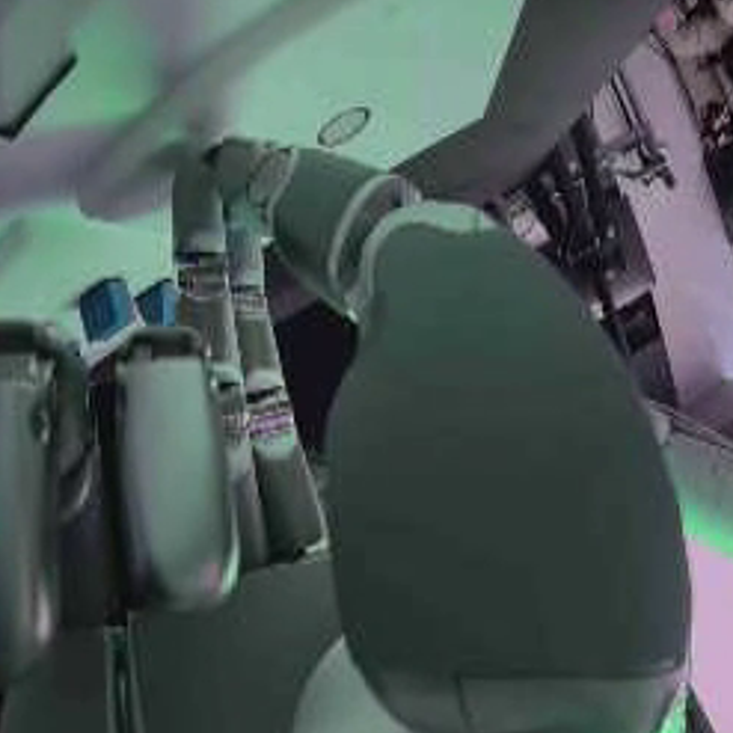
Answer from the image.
Q1. What distance separates point [182, 132] from the camera? Reply in plain English.
A1. That's 9.5 centimeters.

Q2. What distance separates point [526, 129] from the camera? Reply in plain English.
A2. That's 30.9 centimeters.

Q3. What distance separates point [176, 7] from the camera? Reply in plain English.
A3. That's 6.0 centimeters.

Q4. What distance separates point [247, 51] from the camera? Reply in plain English.
A4. That's 8.0 centimeters.

Q5. What distance separates point [553, 212] from the camera? Reply in plain English.
A5. That's 60.1 centimeters.

Q6. What distance separates point [505, 43] from the camera? Reply in plain English.
A6. That's 14.7 centimeters.

Q7. Check whether the distance from the camera to point [215, 81] exceeds 3 centimeters.
A7. Yep

